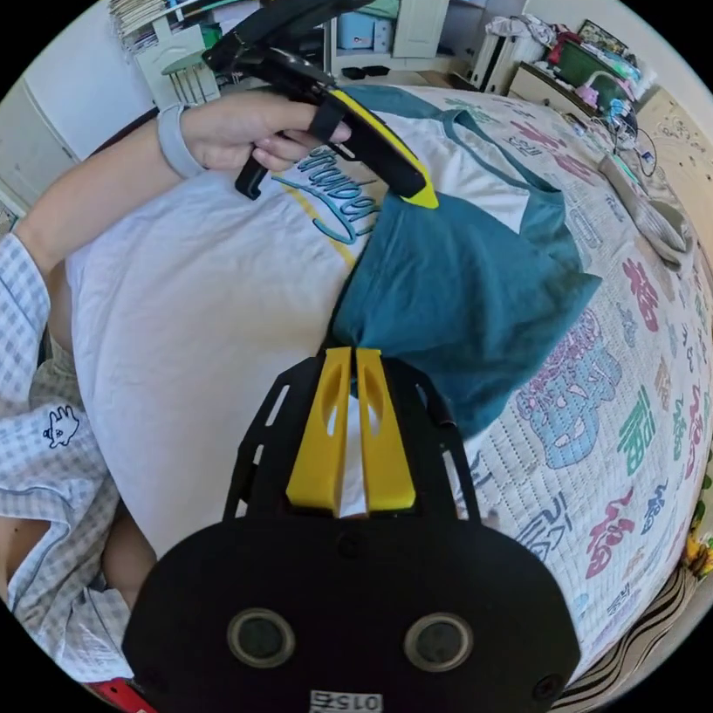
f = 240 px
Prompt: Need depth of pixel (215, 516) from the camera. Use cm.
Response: 14.0 centimetres

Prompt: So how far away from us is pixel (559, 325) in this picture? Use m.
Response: 0.162 metres

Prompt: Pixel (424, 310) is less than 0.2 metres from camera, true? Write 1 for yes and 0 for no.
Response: 1

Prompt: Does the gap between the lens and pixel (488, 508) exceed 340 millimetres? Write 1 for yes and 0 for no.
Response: 0

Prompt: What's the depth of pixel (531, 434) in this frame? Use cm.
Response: 15.7 centimetres

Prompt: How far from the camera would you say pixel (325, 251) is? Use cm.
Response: 18.0 centimetres

